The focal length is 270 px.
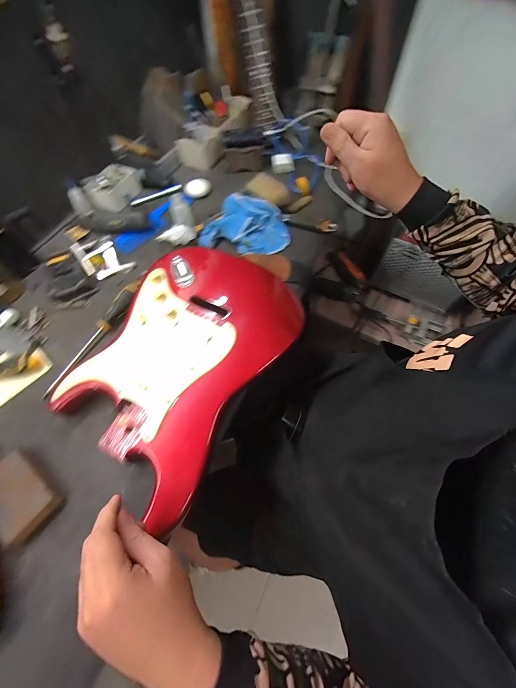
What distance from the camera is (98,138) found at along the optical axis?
0.66 meters

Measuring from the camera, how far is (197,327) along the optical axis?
1.495ft

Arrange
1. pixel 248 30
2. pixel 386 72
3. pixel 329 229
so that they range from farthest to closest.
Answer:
pixel 386 72
pixel 248 30
pixel 329 229

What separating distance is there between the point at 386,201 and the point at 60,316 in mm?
598

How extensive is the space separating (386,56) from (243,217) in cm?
66.5

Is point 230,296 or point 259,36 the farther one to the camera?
point 259,36

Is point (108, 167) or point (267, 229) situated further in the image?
point (108, 167)

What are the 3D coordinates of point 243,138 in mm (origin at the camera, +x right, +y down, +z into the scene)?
(-35, -514, 672)

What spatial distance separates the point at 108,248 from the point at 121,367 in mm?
294

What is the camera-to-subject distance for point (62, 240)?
63.8 centimetres

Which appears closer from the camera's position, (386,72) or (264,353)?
(264,353)

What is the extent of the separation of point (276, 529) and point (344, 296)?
754mm

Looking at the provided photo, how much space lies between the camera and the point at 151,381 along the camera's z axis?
41.2 centimetres

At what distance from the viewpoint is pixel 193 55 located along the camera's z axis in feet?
2.42

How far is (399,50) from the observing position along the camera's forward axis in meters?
0.77

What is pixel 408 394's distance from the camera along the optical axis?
10.89 inches

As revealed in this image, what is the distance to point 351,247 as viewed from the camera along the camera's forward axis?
3.611ft

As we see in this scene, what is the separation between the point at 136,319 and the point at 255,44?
0.77 meters

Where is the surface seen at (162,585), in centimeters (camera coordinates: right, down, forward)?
(-8.7, 21.9, 24.4)

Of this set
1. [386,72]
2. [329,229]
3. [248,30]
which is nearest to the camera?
[329,229]

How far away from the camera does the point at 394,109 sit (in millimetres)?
954

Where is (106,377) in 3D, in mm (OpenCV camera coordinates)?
(-234, 52, 416)

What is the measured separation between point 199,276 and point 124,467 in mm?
345
